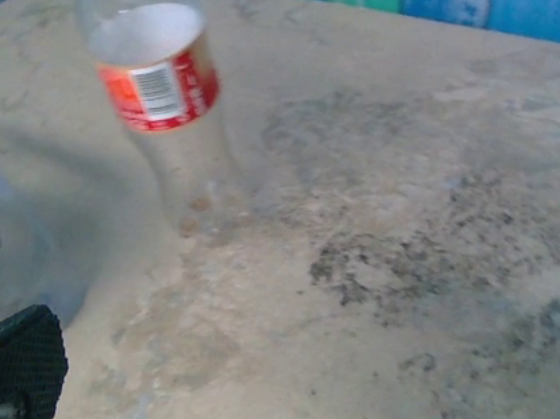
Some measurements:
Prompt: Would turning the camera right reduce the error in centring the labelled bottle at pixel <141, 18>?
Response: no

Prompt: If this photo were printed as a transparency, would the labelled bottle at pixel <141, 18> appear on the left or right when viewed face-down?
Response: right

